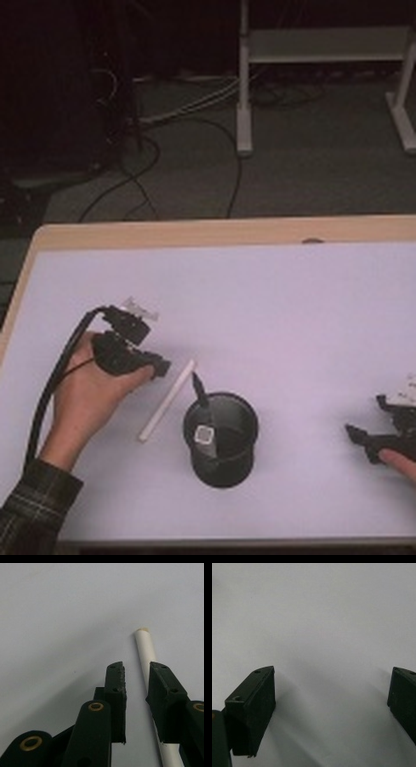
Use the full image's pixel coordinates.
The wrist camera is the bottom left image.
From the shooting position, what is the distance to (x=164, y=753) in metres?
0.123

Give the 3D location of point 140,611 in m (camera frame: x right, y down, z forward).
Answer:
(0.036, -0.049, 0.168)

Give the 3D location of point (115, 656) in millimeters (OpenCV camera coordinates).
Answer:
(11, -8, 156)

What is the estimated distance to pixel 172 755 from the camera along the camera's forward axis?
0.112 meters

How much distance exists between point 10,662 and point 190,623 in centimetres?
16.0

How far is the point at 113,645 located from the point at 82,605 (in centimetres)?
4.7

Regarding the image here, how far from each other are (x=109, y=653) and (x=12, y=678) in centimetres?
7.8

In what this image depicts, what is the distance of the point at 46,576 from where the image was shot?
17.5cm

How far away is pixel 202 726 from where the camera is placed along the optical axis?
0.190 feet

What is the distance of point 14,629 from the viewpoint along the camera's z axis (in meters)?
0.160

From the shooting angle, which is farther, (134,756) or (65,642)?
(65,642)

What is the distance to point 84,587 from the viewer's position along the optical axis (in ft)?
0.567

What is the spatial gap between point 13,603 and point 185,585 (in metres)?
0.162

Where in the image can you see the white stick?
[149, 658]

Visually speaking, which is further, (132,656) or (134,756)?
(132,656)

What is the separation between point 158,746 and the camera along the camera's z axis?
0.136 metres

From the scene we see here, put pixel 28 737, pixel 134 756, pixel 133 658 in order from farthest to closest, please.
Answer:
1. pixel 133 658
2. pixel 134 756
3. pixel 28 737

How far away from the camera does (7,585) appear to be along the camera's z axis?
6.75 inches
